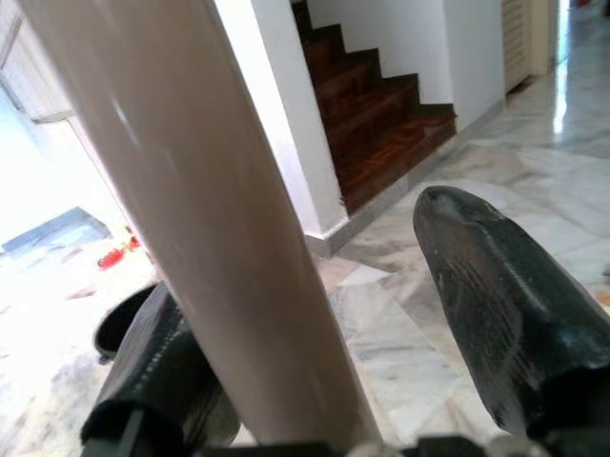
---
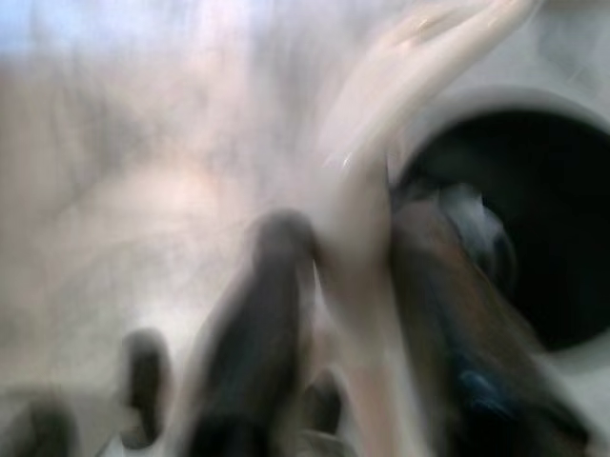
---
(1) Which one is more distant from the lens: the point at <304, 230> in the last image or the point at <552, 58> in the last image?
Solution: the point at <552, 58> in the last image
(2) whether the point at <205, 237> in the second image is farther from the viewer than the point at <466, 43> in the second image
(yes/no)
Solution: yes
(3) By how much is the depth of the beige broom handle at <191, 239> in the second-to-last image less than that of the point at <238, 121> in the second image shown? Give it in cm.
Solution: 66.4 cm
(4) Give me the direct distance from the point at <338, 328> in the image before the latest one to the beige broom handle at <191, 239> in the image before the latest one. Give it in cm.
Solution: ~3.5 cm
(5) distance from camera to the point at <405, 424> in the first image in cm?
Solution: ~87.9 cm
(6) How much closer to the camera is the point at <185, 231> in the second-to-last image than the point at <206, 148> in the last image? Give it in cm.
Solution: 66.3 cm
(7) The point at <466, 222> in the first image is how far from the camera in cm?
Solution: ~7.4 cm
